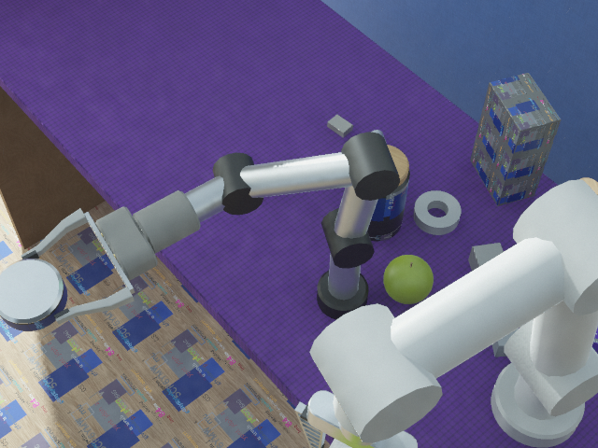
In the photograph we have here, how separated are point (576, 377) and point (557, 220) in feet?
0.956

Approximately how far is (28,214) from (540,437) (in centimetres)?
145.9

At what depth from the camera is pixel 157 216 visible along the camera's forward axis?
3.786 ft

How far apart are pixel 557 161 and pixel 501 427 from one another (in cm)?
88.6

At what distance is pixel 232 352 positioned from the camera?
216.3cm

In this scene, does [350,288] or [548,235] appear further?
[350,288]

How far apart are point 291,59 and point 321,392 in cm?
78.4

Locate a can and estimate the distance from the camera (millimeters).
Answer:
(31, 294), 1116 millimeters

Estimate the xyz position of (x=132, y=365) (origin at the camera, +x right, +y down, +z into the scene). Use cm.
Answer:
(-38.1, 32.4, 214.1)

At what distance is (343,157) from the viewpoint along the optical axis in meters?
1.104

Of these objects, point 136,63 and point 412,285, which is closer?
point 412,285

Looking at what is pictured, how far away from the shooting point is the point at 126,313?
7.290 ft

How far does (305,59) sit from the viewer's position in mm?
1624

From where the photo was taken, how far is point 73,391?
210.2 cm

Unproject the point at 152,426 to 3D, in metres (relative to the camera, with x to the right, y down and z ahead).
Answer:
(-0.321, 0.444, 2.055)

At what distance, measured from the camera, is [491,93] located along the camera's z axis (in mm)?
1351

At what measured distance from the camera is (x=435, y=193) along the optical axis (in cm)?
142.9

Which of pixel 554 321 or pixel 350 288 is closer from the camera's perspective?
pixel 554 321
